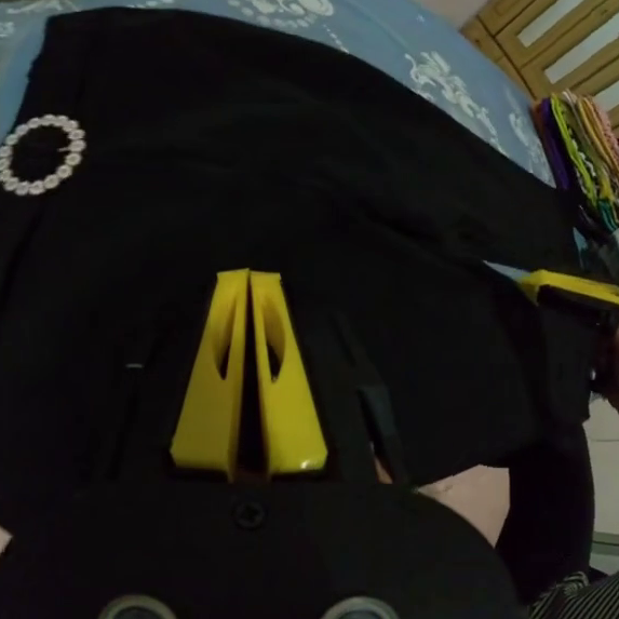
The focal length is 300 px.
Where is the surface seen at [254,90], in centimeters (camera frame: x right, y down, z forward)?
(-4.3, -20.1, 23.1)

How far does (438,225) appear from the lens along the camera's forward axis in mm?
306

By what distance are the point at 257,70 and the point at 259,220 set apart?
0.559ft

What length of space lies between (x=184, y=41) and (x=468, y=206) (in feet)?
1.313

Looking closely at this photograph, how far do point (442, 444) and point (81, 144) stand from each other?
0.429m

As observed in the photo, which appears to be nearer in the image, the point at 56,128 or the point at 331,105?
the point at 56,128

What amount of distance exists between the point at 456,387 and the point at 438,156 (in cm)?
29.5

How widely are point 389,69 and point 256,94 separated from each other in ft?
0.996

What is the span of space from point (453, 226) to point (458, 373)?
167 mm

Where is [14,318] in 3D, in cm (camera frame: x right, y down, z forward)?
(-18.4, 1.0, 13.2)

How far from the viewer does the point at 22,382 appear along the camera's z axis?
131 millimetres

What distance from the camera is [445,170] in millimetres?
375

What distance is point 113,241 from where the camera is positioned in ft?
0.549

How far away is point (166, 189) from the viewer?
0.184 m

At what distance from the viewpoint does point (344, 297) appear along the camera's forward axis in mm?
246

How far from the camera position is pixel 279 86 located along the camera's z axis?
0.809 feet

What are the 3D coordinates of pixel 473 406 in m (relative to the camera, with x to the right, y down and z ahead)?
(0.197, 0.114, 0.330)

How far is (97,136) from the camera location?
0.163 m

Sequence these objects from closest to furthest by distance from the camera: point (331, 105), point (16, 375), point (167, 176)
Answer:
point (16, 375) < point (167, 176) < point (331, 105)

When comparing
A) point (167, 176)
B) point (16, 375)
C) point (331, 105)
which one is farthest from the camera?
point (331, 105)

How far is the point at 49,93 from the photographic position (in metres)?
0.143

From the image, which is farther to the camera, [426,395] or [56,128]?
[426,395]

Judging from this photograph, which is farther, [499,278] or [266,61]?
[499,278]
